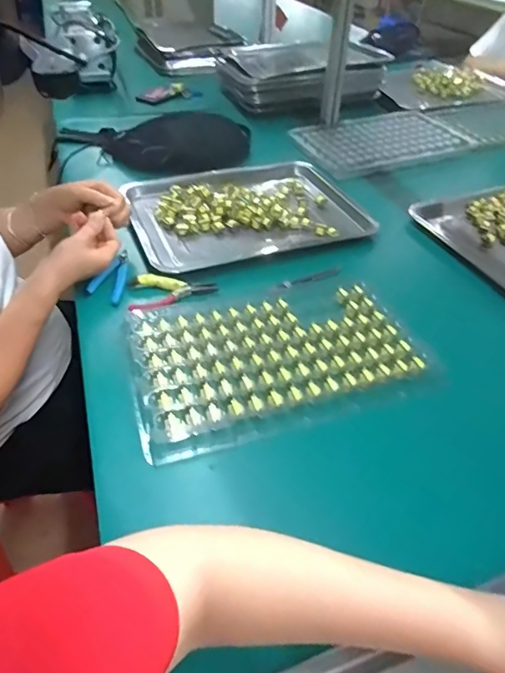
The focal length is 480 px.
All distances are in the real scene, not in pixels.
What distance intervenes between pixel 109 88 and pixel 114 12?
2.545 ft

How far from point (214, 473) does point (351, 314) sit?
0.902 feet

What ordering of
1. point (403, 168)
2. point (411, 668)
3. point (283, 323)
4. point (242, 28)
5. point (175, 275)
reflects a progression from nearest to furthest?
point (411, 668), point (283, 323), point (175, 275), point (403, 168), point (242, 28)

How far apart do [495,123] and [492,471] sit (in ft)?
2.91

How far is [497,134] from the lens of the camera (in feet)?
3.42

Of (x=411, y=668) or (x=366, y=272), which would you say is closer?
(x=411, y=668)

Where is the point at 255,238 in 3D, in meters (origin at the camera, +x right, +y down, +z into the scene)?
(0.004, -0.158, 0.771)

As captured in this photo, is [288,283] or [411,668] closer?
[411,668]

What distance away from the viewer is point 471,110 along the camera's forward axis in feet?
3.68

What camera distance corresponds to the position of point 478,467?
1.706 ft

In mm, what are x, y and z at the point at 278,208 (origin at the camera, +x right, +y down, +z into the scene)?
(43, -215, 804)

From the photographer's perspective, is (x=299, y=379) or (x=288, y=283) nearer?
(x=299, y=379)

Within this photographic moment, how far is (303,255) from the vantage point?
0.73 m

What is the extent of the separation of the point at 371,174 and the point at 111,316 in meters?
0.60

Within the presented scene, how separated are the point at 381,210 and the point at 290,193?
0.536 feet

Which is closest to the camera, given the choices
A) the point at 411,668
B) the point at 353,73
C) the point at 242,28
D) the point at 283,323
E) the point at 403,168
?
the point at 411,668

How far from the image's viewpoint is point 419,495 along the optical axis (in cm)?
51.2

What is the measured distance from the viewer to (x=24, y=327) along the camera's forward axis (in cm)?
57.5

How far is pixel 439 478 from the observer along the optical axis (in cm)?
51.7

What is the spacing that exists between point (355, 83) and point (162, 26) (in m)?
0.89

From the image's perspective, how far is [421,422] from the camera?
53.0 cm

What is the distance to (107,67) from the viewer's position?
3.880ft

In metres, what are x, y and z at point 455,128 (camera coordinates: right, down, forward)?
(0.444, -0.456, 1.049)
